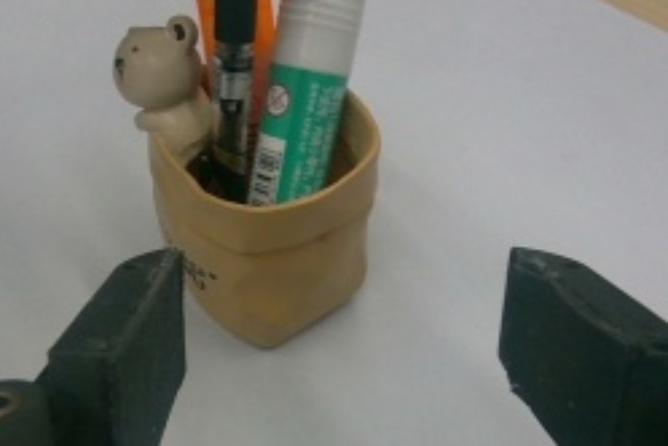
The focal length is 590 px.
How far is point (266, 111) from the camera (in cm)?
17.8
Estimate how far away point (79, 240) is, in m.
0.254
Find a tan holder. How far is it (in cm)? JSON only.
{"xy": [266, 256], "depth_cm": 17.4}
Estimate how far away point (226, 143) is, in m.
0.187
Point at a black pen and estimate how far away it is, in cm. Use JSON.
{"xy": [234, 65], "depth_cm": 17.3}
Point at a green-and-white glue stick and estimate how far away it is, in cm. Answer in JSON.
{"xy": [301, 81], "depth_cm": 16.9}
